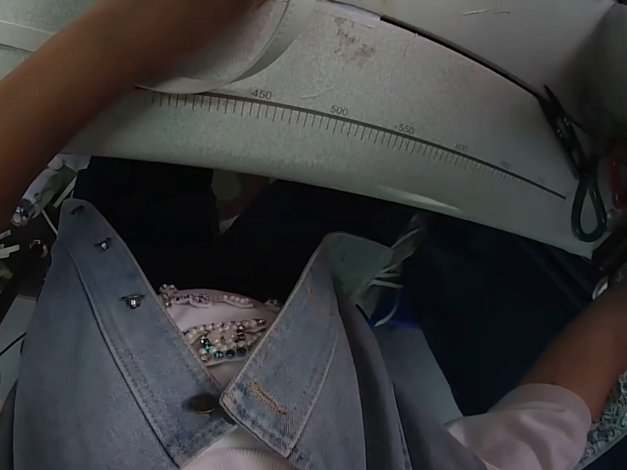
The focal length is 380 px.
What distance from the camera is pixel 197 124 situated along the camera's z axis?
216 mm

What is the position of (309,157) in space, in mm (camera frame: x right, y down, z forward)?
(-2, -51, 244)

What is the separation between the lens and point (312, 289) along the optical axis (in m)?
0.268

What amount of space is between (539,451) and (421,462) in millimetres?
91

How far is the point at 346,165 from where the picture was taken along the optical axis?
0.251 m

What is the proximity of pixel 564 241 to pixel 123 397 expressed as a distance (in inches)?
16.43

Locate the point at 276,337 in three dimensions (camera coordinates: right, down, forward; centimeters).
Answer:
(-2.0, 5.9, 21.0)

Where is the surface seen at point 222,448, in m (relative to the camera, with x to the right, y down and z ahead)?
(-0.050, 0.124, 0.188)

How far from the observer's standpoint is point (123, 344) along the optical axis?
0.196 meters

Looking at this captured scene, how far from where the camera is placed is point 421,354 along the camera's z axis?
1045 mm

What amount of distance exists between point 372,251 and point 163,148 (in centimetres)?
31.6

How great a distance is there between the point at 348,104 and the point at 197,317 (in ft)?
0.595

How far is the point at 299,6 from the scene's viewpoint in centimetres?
15.8

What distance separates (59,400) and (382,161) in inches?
9.94

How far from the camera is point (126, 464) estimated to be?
144 mm

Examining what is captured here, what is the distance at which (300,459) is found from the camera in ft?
0.569

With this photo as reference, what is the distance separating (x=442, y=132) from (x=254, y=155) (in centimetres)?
13.3

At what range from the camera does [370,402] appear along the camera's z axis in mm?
232
